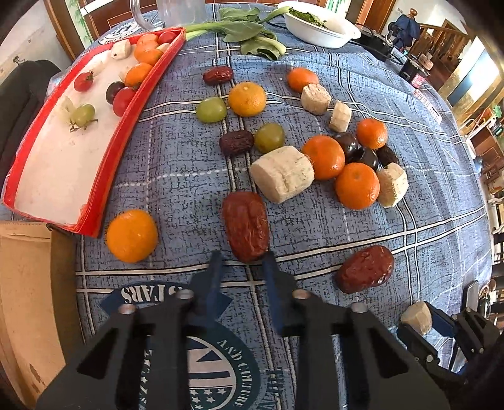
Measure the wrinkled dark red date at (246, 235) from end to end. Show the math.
Real span: about 4.4 cm
Edges: (240, 191), (251, 261)
Span in the image = sqrt((251 - 240)^2 + (261 - 191)^2) = 71 px
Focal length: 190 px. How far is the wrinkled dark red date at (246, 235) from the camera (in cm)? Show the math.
Depth = focal length * real span / span in the image = 190 * 4.4 / 71 = 11.8 cm
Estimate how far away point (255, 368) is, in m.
0.10
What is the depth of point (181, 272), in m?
0.12
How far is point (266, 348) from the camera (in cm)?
10.7
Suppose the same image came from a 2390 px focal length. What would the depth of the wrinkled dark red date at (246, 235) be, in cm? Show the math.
Depth = focal length * real span / span in the image = 2390 * 4.4 / 71 = 148.1 cm
